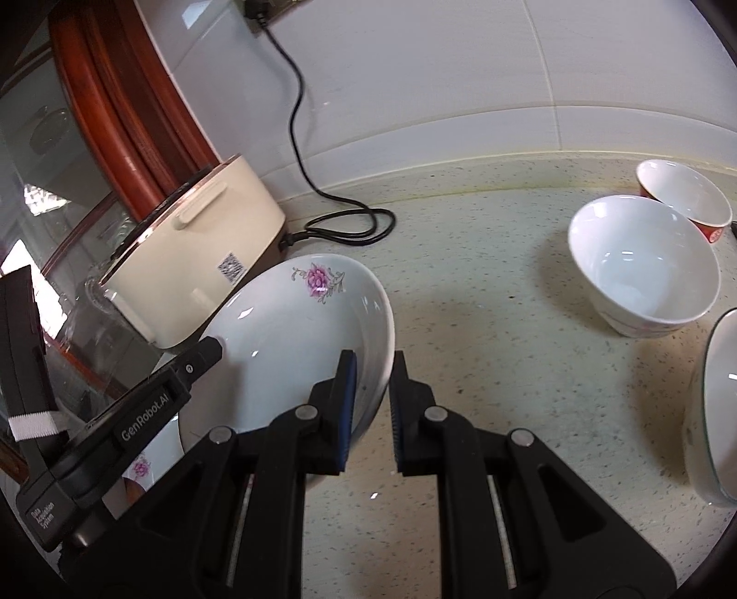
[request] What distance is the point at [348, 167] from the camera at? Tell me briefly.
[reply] 13.6 inches, roughly.
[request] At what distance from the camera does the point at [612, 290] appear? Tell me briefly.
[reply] 5.6 inches or so.
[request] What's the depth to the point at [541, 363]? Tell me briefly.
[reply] 5.5 inches.
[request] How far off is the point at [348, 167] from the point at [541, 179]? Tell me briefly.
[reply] About 9.4 inches.
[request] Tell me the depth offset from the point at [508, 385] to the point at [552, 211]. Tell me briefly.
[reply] The point at [552, 211] is farther by 3.0 inches.
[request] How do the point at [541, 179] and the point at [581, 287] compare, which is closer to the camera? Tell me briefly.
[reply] The point at [581, 287] is the nearer one.
